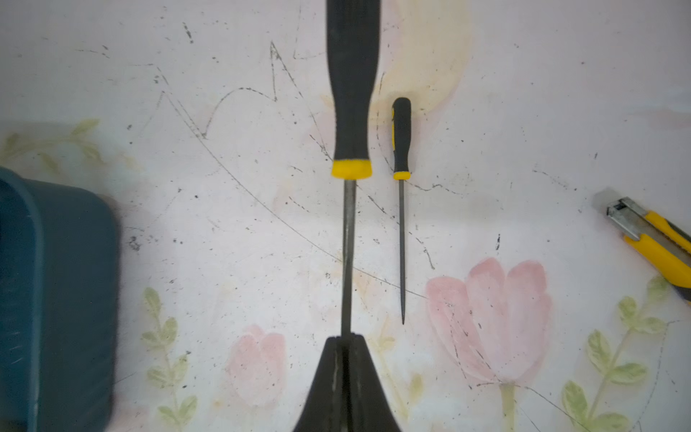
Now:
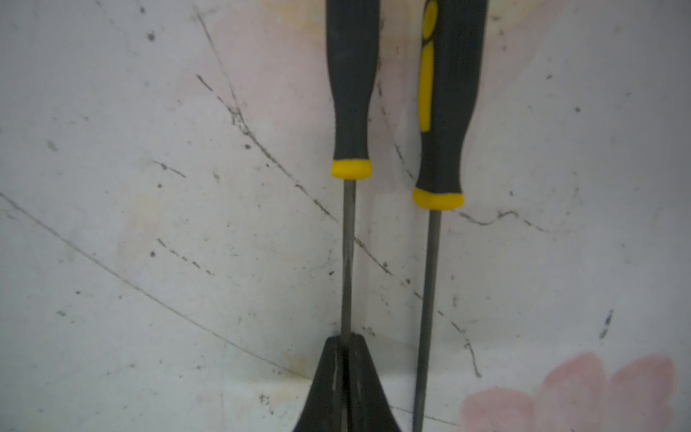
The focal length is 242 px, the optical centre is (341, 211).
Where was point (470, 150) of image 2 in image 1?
[417, 158]
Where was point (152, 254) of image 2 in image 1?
[286, 203]
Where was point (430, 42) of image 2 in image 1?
[393, 120]
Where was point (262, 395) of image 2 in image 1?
[327, 273]
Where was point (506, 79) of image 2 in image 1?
[429, 130]
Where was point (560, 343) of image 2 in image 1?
[474, 251]
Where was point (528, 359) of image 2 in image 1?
[458, 260]
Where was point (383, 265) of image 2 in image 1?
[382, 208]
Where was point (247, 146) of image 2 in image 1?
[326, 159]
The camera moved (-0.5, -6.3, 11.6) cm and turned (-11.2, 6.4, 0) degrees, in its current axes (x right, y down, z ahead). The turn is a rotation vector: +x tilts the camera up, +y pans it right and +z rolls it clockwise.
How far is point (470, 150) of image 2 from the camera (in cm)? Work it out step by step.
In image 1: (417, 158)
Lens distortion: small
With the camera's turn undone = (417, 158) rotated by (11.2, -6.4, 0) degrees = (392, 108)
Parallax in x = 392 − 470 = -78 px
Pixels from centre = 392 − 341 = 51 px
Depth = (focal length × move right − pixels from centre × move ahead) / parallax = (242 × (-0.5) − 51 × 11.6) / (-78) = (-121 − 591.6) / (-78) = -712.6 / (-78) = 9.1 cm
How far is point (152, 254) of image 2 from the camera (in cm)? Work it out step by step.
In image 1: (286, 203)
Lens distortion: small
With the camera's turn undone = (286, 203) rotated by (11.2, -6.4, 0) degrees = (255, 154)
Parallax in x = 255 − 152 = 103 px
Pixels from centre = 255 − 341 = -86 px
Depth = (focal length × move right − pixels from centre × move ahead) / parallax = (242 × (-0.5) − (-86) × 11.6) / 103 = (-121 − (-997.6)) / 103 = 876.6 / 103 = 8.5 cm
